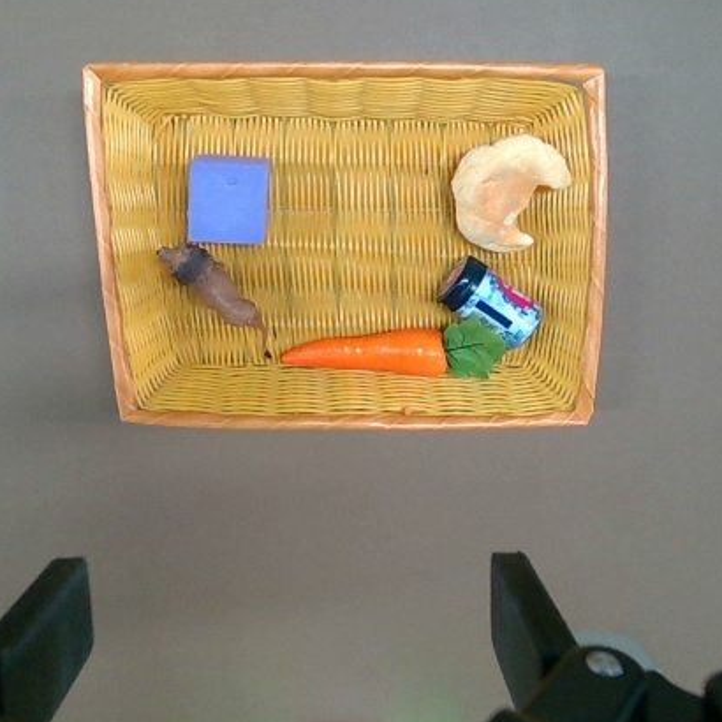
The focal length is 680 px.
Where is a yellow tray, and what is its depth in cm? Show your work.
Pixel: (363, 141)
Endpoints: (99, 245), (604, 245)
Size in the image = 604 - 99 = 505 px
Physical size ~ 39.4 cm
Depth = focal length * physical size / size in the image = 680 * 39.4 / 505 = 53.1 cm
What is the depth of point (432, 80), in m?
0.509
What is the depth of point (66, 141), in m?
0.580
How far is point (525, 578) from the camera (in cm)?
13.4
